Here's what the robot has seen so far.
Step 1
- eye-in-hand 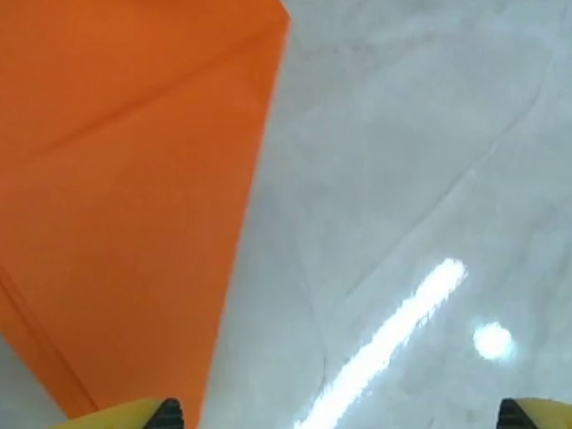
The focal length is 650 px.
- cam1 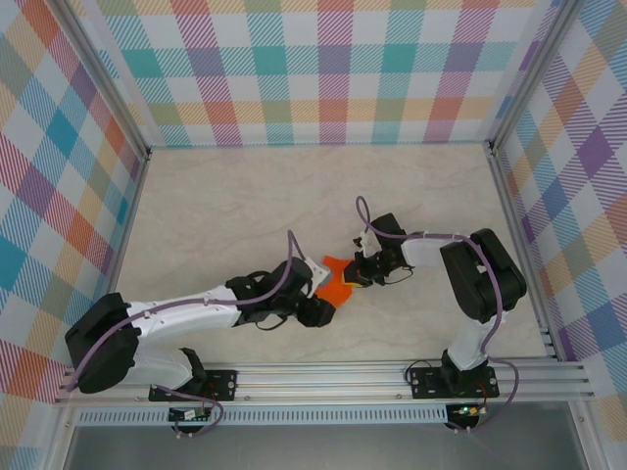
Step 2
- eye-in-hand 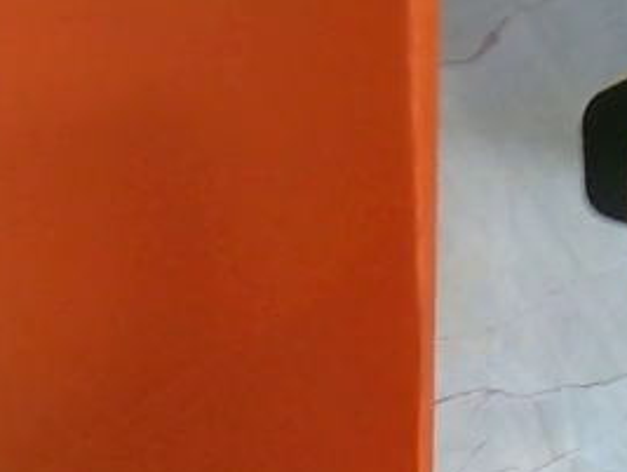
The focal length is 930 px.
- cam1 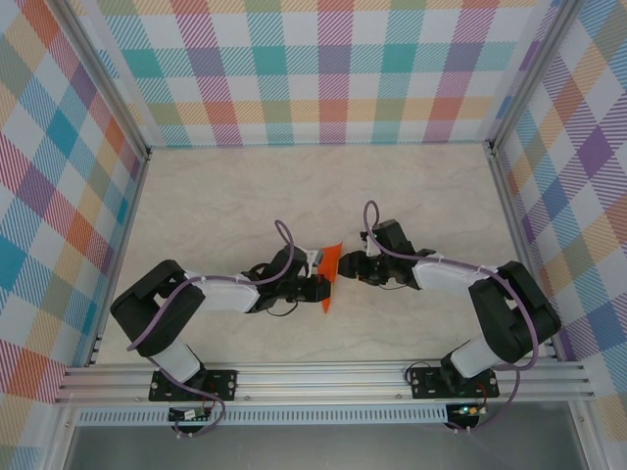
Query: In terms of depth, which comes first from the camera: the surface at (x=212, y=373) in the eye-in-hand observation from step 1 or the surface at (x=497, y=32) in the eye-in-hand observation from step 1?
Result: The surface at (x=212, y=373) in the eye-in-hand observation from step 1.
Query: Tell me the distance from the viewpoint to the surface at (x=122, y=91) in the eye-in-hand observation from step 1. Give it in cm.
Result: 16.3 cm.
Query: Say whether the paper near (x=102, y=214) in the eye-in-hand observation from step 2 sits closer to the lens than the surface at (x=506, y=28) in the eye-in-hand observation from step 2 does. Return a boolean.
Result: True
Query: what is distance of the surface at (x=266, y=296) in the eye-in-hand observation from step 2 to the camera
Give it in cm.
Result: 12.0 cm.
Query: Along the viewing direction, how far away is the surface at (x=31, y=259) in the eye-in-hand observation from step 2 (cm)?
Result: 10.4 cm.
